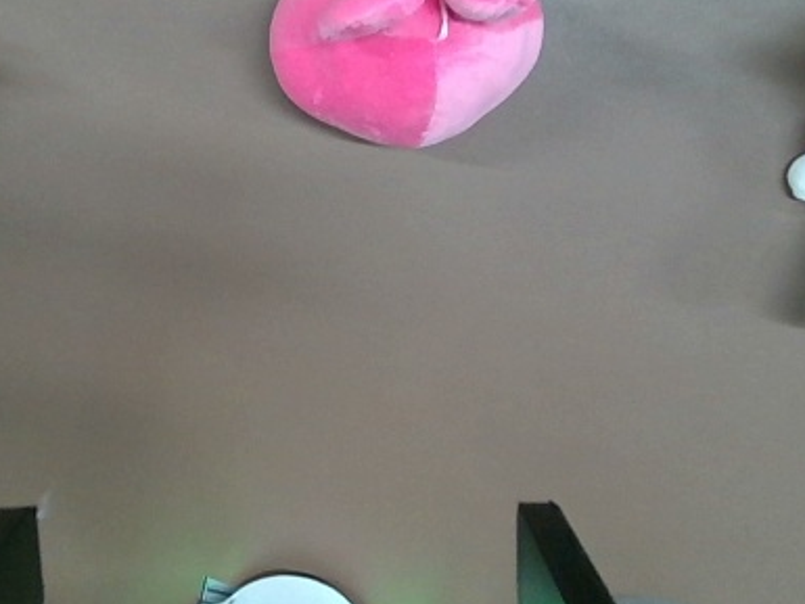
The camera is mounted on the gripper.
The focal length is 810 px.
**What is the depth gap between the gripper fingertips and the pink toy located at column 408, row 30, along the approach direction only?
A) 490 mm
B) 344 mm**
B)

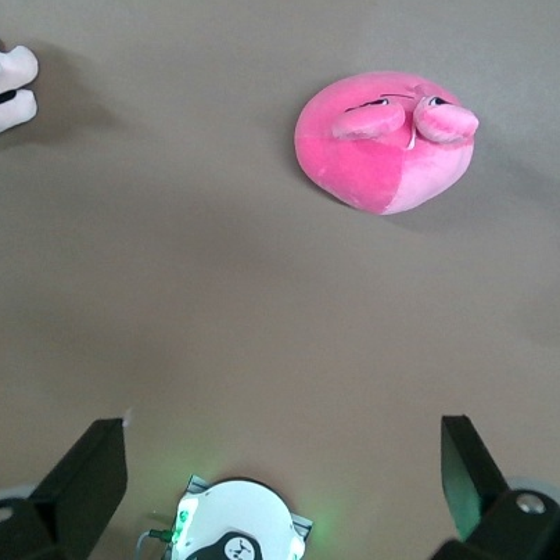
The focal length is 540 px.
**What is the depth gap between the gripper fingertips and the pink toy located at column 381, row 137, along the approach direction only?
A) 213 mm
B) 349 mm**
B)

